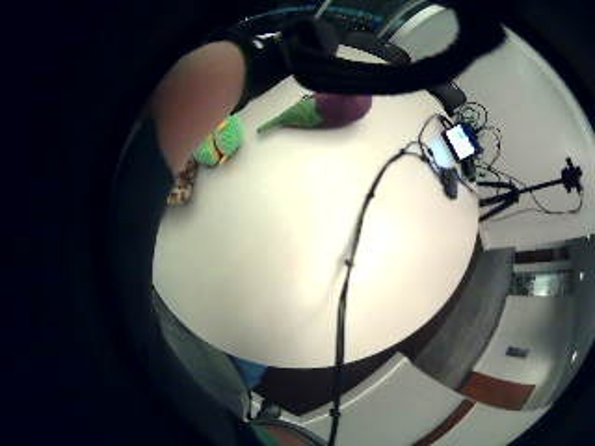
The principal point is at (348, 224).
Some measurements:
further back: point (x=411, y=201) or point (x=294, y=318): point (x=411, y=201)
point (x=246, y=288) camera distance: 16.9 cm
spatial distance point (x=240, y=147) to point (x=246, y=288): 22.8 cm
